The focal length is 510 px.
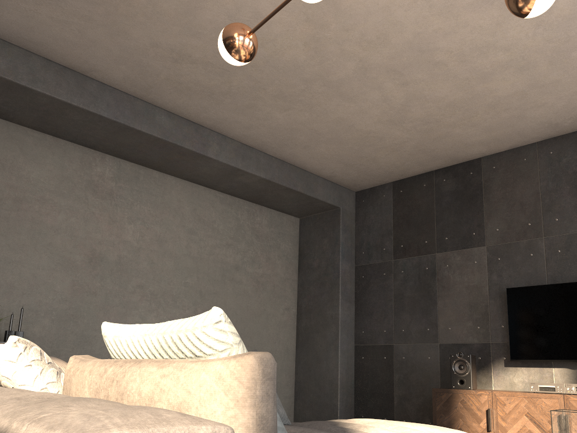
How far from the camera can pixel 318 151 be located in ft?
18.9

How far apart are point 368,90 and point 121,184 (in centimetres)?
264

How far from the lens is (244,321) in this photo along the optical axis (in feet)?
20.0

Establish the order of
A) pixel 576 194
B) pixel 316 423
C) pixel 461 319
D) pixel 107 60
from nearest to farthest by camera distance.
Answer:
pixel 316 423 < pixel 107 60 < pixel 576 194 < pixel 461 319

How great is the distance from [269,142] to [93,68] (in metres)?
1.90

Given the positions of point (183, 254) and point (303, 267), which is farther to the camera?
point (303, 267)

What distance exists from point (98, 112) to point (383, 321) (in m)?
3.87

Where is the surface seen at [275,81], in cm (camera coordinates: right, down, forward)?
(-11, -114, 445)

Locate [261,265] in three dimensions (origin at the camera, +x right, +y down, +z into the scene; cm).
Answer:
(-35, 63, 648)

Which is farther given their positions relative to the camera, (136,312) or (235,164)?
(235,164)

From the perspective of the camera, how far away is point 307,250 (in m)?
6.91

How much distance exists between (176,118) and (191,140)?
252 mm

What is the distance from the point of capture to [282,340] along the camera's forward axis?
6.49m

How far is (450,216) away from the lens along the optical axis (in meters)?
5.84

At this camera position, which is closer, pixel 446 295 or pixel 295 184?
pixel 446 295

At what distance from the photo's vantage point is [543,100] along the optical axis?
4596 millimetres

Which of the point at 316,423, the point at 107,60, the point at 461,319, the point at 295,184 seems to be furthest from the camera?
the point at 295,184

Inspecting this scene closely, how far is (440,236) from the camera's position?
587 cm

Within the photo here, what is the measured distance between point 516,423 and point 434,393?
0.81 m

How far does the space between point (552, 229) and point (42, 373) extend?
4.85 meters

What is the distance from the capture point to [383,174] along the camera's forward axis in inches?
249

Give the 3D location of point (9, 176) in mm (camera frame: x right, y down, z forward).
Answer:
(-2445, -342, 4563)

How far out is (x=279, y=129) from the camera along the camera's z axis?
17.4 feet
